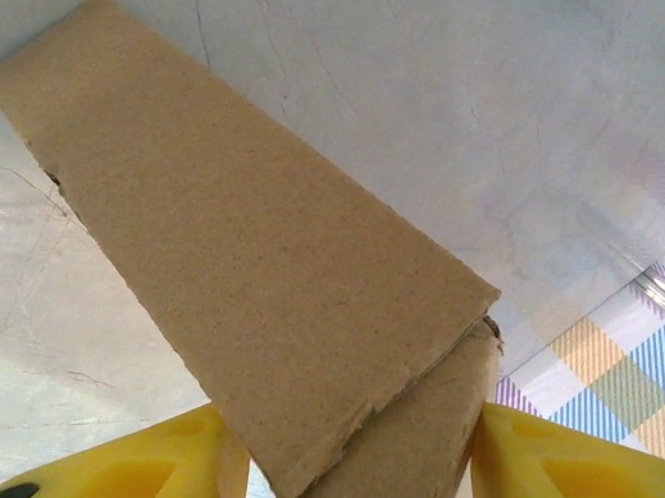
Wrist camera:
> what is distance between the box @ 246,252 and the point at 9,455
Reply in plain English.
The point at 9,455 lies at a distance from the box @ 246,252 of about 250 millimeters.
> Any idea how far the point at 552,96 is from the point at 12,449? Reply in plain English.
Straight-line distance, the point at 552,96 to the point at 12,449: 352 millimeters.
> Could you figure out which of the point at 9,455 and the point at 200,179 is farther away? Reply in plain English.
Between the point at 9,455 and the point at 200,179, the one lying at greater depth is the point at 9,455.
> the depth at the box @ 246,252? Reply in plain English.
From the viewpoint of this photo, the box @ 246,252 is 85 millimeters away.
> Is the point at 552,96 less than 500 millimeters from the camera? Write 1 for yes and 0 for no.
1
